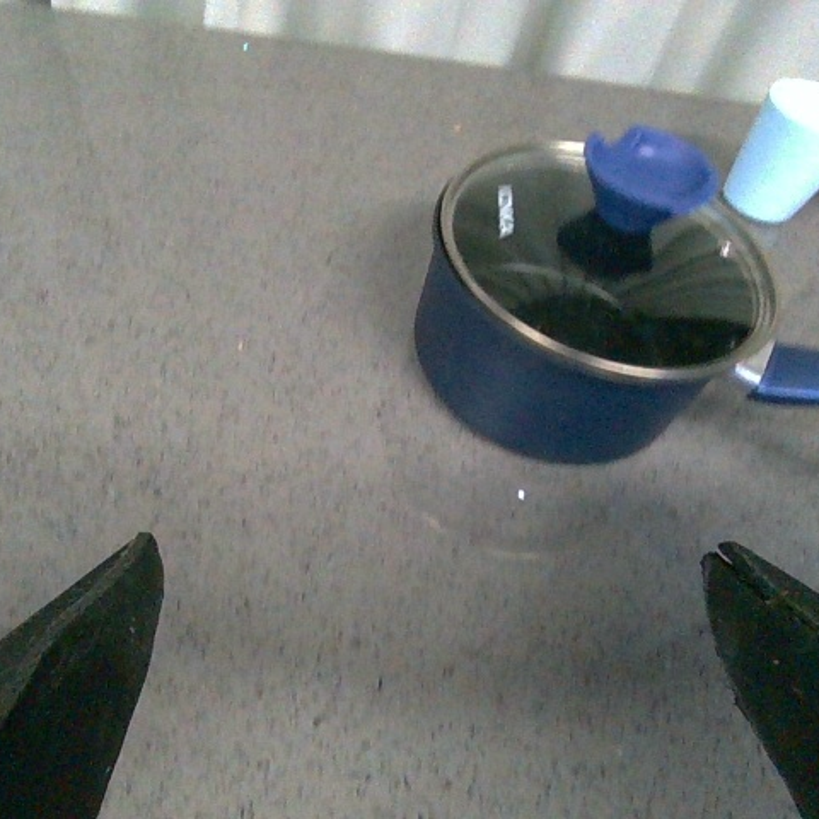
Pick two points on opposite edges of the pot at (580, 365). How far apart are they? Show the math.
Actual size: about 13.6 cm
Opposite edges: (633, 129), (671, 420)
Apparent size = sqrt((671 - 633)^2 + (420 - 129)^2) = 293 px
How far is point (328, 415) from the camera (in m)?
0.353
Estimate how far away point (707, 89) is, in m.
0.669
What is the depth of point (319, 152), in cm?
49.7
